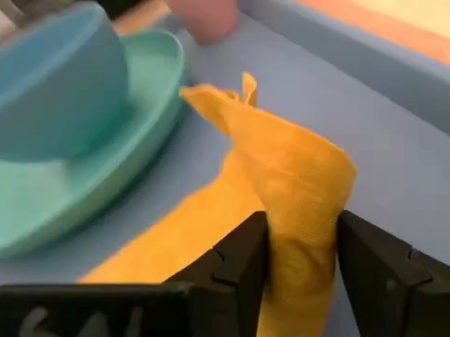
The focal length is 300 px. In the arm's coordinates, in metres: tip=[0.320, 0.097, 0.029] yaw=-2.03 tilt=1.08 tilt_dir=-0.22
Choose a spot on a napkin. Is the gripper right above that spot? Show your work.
Napkin: pixel (292, 178)
Spot straight below the gripper: (299, 221)
Error right in the image ≈ 0.005 m (measured in the arm's xy plane; from this camera angle, the point appears left of the landing spot)
Error up in the image ≈ 0.003 m
Image right, in the arm's axes = (cos(yaw), sin(yaw)) = (cos(-2.03), sin(-2.03)) = (-0.443, -0.896)
Image up, in the arm's axes = (-sin(yaw), cos(yaw)) = (0.896, -0.443)
Move = error right · image right + error up · image up = 0.005 · (-0.443, -0.896) + 0.003 · (0.896, -0.443) = (0.000, -0.006) m
Goal = tip + move = (0.320, 0.097) + (0.000, -0.006) = (0.320, 0.091) m
Length of the move = √(0.000² + (-0.006)²) = 0.006 m
Lined up (within 0.02 m)? 0.006 < 0.02, so yes
